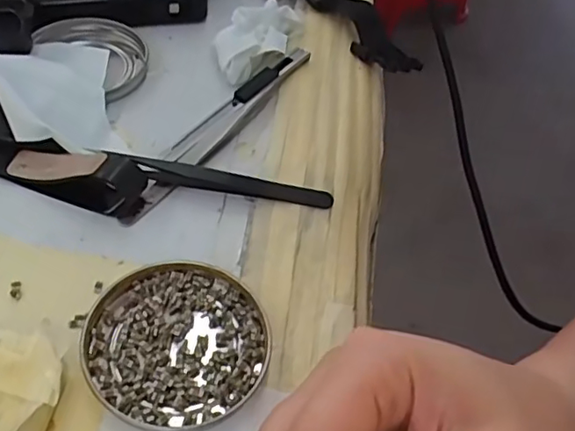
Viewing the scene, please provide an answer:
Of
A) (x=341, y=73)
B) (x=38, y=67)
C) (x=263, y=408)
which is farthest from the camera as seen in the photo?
(x=341, y=73)

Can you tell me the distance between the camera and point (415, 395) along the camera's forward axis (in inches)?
6.87

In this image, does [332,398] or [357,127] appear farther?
[357,127]

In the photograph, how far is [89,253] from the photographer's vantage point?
284mm

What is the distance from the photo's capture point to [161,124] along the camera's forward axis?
13.64 inches

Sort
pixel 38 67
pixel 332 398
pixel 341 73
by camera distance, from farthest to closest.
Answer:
pixel 341 73 → pixel 38 67 → pixel 332 398

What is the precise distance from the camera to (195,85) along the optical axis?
370mm

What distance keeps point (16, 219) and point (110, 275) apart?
2.44 inches

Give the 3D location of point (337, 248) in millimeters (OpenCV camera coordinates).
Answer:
(25, 17, 300)

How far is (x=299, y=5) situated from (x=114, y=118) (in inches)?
6.93

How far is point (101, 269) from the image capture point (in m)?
0.277

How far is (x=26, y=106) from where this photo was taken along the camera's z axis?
11.97 inches

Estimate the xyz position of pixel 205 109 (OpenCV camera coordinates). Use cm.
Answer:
(-5.0, -6.4, 35.4)

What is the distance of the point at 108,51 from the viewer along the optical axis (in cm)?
37.5

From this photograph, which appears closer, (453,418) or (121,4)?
(453,418)

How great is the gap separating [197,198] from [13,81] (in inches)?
4.80

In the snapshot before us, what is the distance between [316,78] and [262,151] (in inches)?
3.06

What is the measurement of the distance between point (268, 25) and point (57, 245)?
20.1cm

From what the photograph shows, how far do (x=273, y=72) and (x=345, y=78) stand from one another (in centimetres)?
5.4

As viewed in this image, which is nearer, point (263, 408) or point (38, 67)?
point (263, 408)

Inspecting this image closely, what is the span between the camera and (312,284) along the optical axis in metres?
0.286

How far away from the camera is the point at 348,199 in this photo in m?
0.320

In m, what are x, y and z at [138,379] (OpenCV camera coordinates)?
(-0.062, 0.068, 0.239)
